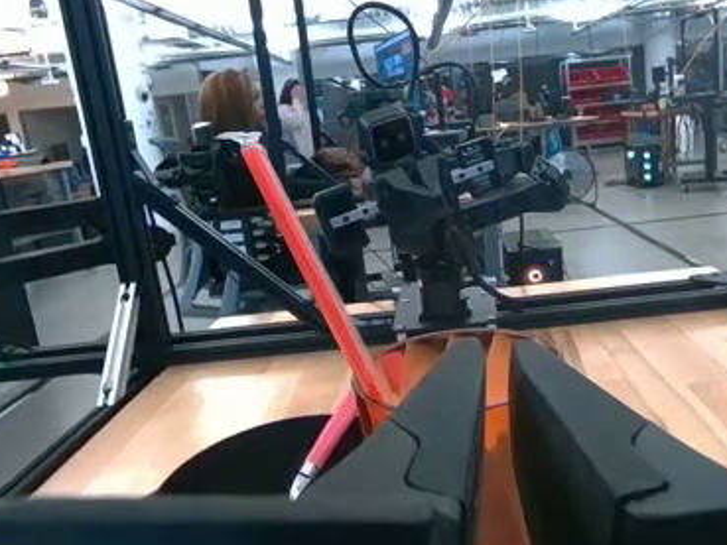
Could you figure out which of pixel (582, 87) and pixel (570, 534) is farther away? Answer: Pixel (582, 87)
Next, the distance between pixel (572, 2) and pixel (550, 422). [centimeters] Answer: Approximately 458.3 cm
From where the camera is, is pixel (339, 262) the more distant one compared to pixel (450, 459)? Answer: Yes
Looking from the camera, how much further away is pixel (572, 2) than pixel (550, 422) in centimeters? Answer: Approximately 397.2 cm
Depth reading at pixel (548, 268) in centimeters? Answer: Approximately 213.9 cm
